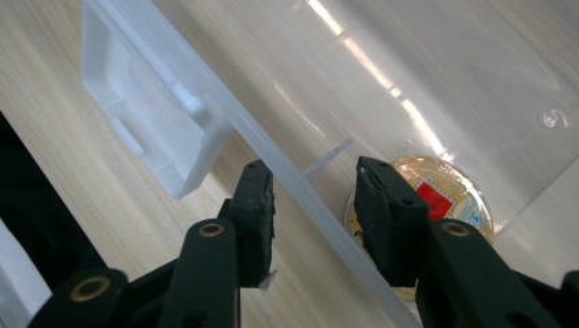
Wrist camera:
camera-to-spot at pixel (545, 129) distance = 18.0cm
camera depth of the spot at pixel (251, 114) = 17.7cm
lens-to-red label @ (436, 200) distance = 14.3cm
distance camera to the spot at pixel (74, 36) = 18.5cm
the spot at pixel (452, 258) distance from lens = 6.0cm
